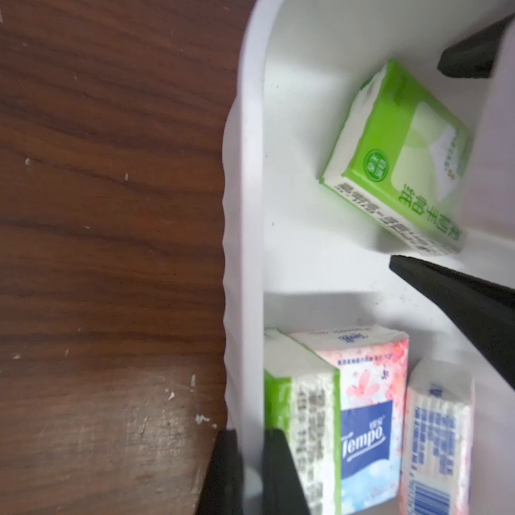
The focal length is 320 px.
quick one: wrist camera frame, up or down for the fingers to point at the green packet at pixel [395, 170]

up

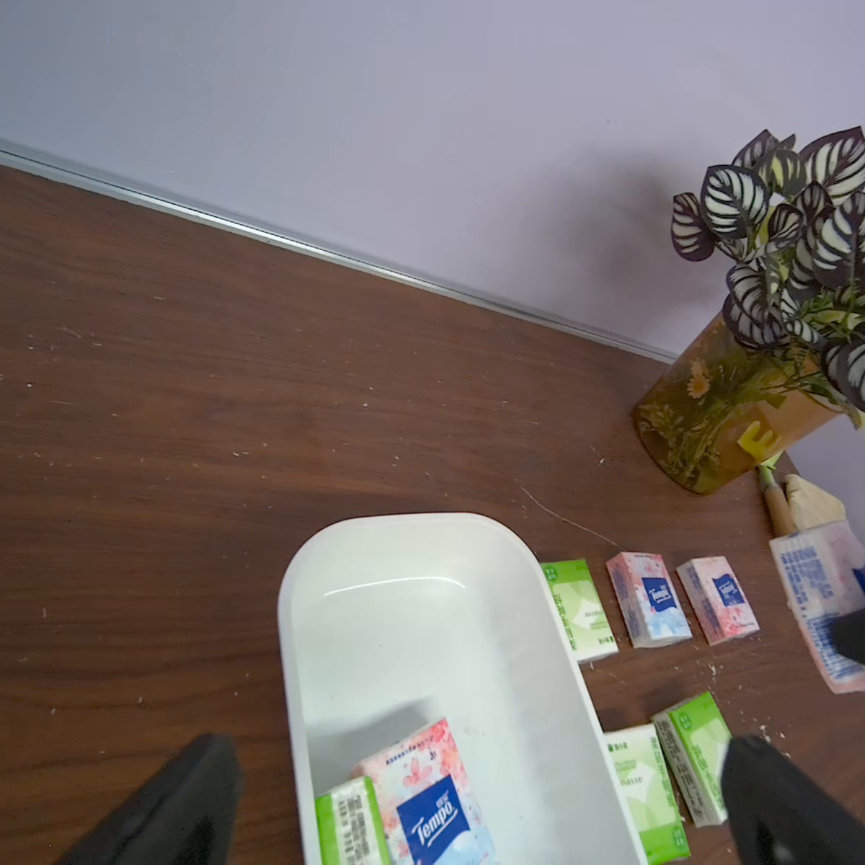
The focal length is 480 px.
quick one: wrist camera frame, up or down for the fingers to point at the green packet at pixel [631, 746]

down

